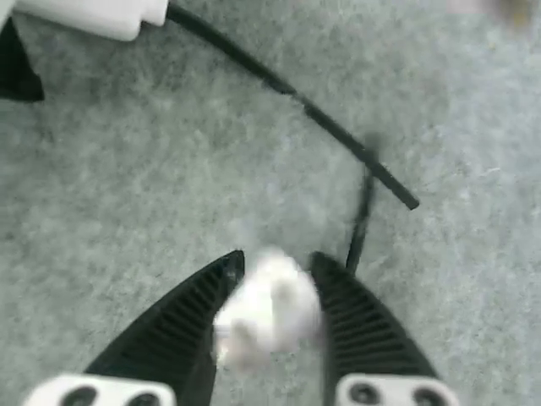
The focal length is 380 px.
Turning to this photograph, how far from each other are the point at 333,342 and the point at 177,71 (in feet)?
0.37

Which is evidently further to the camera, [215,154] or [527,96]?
[527,96]

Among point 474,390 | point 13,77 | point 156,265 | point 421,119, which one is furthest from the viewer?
point 474,390

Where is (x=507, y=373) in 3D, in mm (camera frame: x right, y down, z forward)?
(134, 99, 223)

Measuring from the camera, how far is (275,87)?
0.509 ft

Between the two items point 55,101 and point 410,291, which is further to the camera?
point 410,291

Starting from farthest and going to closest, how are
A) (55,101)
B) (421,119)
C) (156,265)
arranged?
(421,119) → (156,265) → (55,101)

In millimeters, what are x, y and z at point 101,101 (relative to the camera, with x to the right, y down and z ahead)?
(-65, -37, 139)

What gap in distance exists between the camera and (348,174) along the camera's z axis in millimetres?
172

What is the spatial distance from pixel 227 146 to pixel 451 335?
156 millimetres

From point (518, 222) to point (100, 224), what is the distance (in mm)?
205

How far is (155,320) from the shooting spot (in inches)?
3.69

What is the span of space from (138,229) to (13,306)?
2.10 inches

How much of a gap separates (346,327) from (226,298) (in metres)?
0.04

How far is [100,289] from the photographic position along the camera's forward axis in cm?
15.1

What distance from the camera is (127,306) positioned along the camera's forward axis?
0.15 meters

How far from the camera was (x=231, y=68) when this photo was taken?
150 millimetres

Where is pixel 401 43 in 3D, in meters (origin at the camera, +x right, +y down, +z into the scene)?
(0.054, -0.070, 0.168)

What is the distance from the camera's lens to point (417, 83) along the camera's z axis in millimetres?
173

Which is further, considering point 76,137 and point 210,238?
point 210,238

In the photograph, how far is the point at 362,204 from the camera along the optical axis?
0.578 feet

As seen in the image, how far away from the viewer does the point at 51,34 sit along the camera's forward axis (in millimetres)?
131

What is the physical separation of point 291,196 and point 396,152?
0.177 ft
